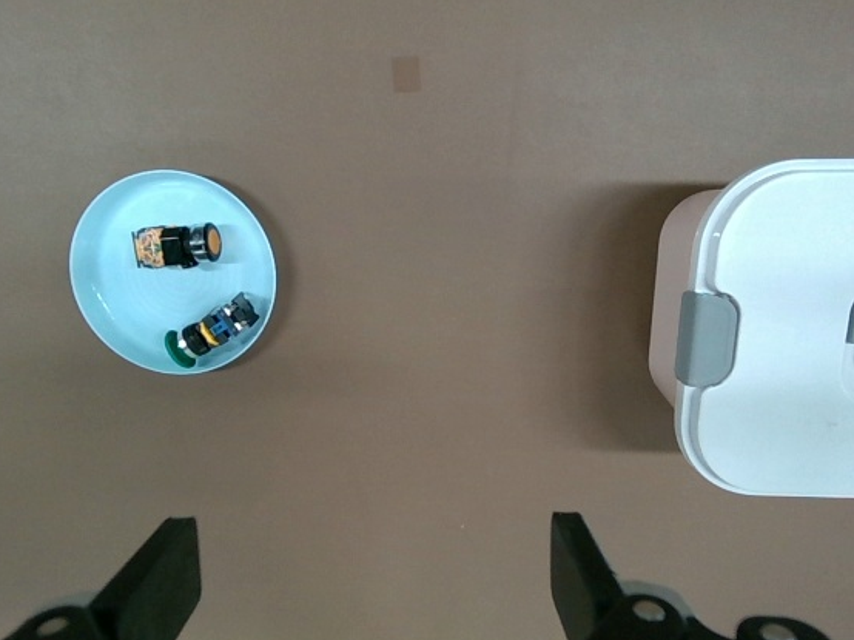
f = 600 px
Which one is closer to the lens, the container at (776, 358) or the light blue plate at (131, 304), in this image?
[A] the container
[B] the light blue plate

[A]

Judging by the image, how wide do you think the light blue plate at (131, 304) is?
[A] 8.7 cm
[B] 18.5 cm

[B]

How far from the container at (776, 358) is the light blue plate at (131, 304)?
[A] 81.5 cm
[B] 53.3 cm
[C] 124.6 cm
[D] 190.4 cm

[B]

